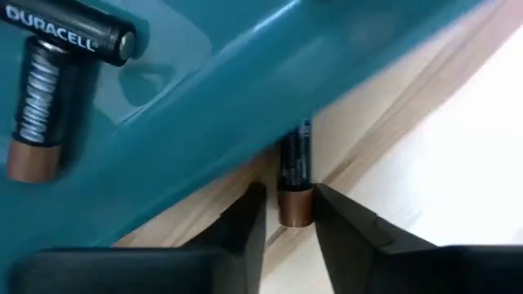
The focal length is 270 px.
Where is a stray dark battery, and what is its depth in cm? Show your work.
Position in the image: (50, 70)
Edges: (30, 182), (53, 44)
Size in pixels = sqrt((53 - 30)^2 + (182 - 44)^2) = 140 px
Physical size ≈ 4.9 cm
Depth = focal length * physical size / size in pixels = 270 * 4.9 / 140 = 9.4 cm
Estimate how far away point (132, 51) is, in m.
0.092
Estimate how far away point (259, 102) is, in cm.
9.8
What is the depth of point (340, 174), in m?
0.109
